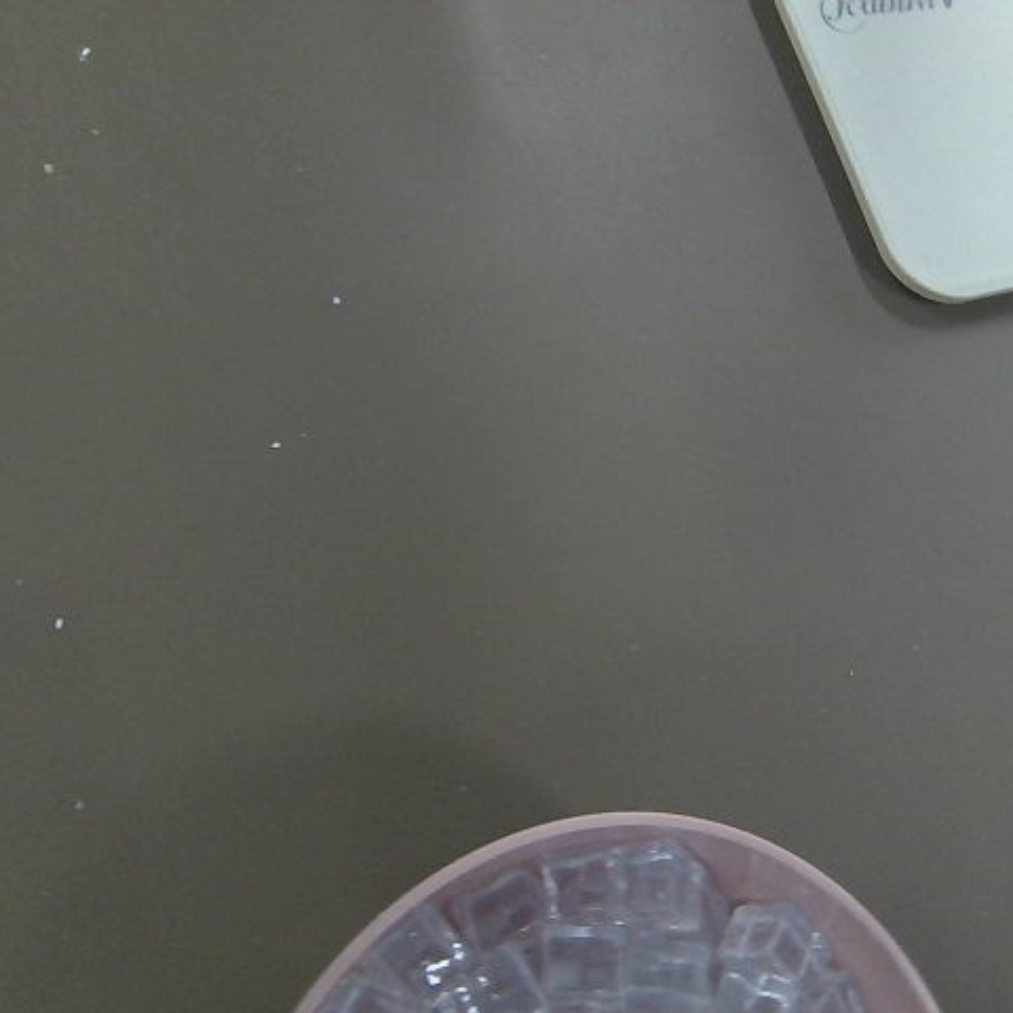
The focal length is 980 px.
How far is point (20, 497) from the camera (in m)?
0.338
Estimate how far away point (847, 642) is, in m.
0.401
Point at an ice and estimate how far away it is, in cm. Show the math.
Pixel: (427, 954)
Edge pixels: (399, 975), (451, 930)
Size in the image = √((451 - 399)² + (975 - 930)²) = 69 px
True size ≈ 1.8 cm
Distance from the camera = focal length × true size / size in the image = 980 × 1.8 / 69 = 25.6 cm
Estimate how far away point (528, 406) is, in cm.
39.5
